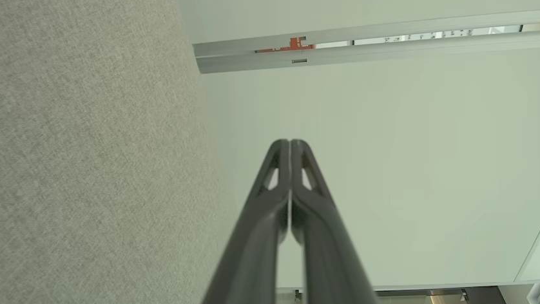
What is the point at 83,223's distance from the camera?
0.651 ft

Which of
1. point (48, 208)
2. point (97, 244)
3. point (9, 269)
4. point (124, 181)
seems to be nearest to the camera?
point (9, 269)

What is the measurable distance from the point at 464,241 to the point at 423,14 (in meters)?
0.78

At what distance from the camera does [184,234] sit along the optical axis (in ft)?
1.07

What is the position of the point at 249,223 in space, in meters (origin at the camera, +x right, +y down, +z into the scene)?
(-0.005, 0.017, 0.074)

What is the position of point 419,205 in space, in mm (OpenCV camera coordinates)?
(456, 162, 957)

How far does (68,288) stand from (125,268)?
50mm

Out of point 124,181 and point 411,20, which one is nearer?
point 124,181

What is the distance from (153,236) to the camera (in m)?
0.27

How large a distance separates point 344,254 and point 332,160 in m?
0.84

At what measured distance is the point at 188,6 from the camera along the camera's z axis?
67.5cm

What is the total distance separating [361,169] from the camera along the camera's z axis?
89.7cm

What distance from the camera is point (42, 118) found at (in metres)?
0.17

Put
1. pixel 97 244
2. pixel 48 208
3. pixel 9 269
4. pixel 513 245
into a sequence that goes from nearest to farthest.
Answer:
pixel 9 269, pixel 48 208, pixel 97 244, pixel 513 245

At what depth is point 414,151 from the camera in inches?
33.13

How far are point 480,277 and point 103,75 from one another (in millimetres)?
1351

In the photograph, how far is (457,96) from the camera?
0.74 metres

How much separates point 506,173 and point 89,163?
101.6cm

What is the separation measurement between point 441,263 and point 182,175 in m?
1.11

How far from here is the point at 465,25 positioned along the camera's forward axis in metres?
0.64

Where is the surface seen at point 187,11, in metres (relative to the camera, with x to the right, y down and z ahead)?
(-0.181, -0.311, 0.681)

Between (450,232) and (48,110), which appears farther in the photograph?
(450,232)

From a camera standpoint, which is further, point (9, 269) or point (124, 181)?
point (124, 181)
